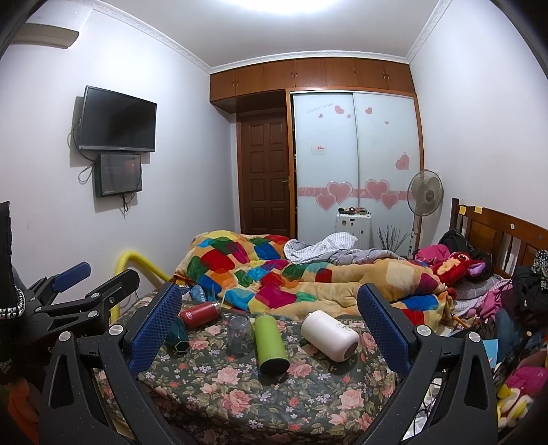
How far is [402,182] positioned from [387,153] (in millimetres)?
354

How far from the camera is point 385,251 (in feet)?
3.14

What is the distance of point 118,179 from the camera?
117.2cm

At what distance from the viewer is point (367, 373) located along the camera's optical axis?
0.35m

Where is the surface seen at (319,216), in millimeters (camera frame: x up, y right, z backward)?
(108, 588, -2346)

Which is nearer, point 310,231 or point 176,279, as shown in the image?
point 176,279

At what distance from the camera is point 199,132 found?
7.285 ft

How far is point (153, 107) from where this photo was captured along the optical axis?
1.38 meters

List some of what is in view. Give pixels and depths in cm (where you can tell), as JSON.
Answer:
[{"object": "clear glass cup", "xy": [239, 334]}, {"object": "green bottle", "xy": [270, 344], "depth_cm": 41.9}, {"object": "red bottle", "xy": [199, 314], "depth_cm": 55.6}, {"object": "white bottle", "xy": [329, 335], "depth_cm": 41.1}, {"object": "dark teal cup", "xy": [178, 337], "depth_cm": 44.6}]

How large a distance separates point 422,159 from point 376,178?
2.145ft

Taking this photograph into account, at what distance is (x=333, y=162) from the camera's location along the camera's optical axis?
2178mm

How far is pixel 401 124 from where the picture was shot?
1822 millimetres

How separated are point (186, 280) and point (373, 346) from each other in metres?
0.96

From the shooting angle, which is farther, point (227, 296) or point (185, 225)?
point (185, 225)

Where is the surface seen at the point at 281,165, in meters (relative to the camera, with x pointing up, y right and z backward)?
(0.878, 0.202, -2.953)

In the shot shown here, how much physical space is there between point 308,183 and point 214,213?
4.168 ft

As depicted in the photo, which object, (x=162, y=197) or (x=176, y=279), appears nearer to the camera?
(x=176, y=279)

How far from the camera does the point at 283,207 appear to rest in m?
3.08
